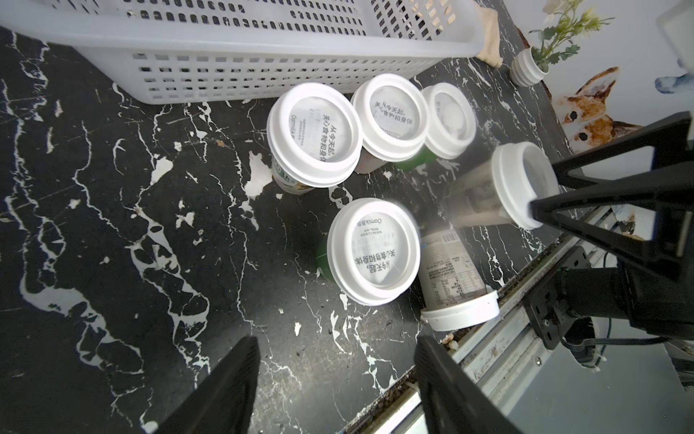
[request] Exercise: find the lateral displacement from the fingertips to the wide white printed lid near (x=372, y=235). Report lengths in cm. Format: JSON Positive means right.
[reply] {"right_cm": 2.4}
[request] Exercise: find the lateral displacement from the fingertips to the white basket near (x=176, y=50). Report lengths in cm. Format: JSON Positive means right.
[reply] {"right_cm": -7.9}
[request] Exercise: find the lateral displacement from the fingertips to the yogurt lid near (x=314, y=127). Report lengths in cm. Format: JSON Use signs: + is right.
[reply] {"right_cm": -1.8}
[request] Self-check: in my camera frame, up or down to aim at the white basket near (x=176, y=50)? Format: JSON
[reply] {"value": "up"}
[request] In camera terms, does the TCP go up or down to point at the yogurt lid near (x=314, y=127)? Format: JSON
[reply] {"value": "up"}
